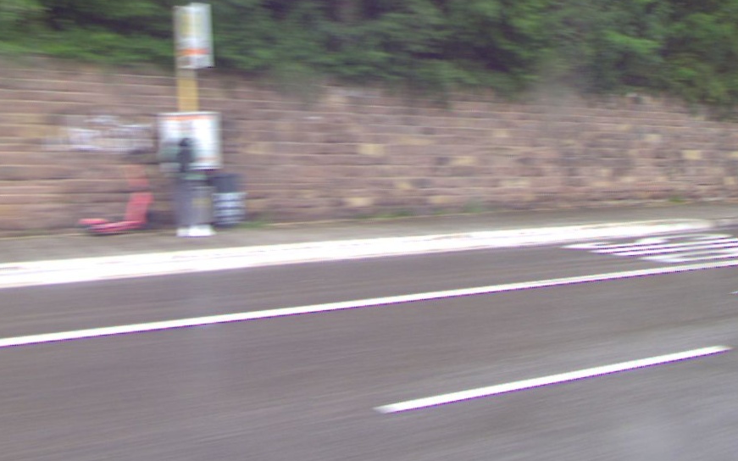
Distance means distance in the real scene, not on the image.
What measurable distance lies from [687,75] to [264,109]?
1158 cm

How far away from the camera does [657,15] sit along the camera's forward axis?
870 inches

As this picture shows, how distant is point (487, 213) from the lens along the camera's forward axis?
15.7 m

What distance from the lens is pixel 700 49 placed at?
20701mm

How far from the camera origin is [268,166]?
1422cm

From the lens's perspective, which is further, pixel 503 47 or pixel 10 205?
pixel 503 47

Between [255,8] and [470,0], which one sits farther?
[470,0]

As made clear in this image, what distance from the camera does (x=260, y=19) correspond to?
13.8 meters

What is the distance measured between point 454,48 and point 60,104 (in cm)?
802

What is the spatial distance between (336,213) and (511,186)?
432cm

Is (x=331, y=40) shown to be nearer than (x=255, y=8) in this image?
No

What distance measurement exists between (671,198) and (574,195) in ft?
8.28

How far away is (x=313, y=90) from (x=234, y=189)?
7.90 ft

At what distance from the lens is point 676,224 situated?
16.4 m

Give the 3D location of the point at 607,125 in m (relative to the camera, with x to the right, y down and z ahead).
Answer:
(5.30, -2.28, 19.07)

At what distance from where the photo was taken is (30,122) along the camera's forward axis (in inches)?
468

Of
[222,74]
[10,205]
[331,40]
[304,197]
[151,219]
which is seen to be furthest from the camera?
[331,40]

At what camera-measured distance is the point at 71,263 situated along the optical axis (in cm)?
998

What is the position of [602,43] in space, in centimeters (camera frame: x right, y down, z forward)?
(566, -439, 2046)

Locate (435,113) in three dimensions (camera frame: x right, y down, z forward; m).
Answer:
(1.29, -2.20, 16.30)

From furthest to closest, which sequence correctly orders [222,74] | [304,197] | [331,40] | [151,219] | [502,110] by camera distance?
[502,110]
[331,40]
[304,197]
[222,74]
[151,219]

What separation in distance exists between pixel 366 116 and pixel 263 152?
7.28ft

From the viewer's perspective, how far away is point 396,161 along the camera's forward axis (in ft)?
51.8
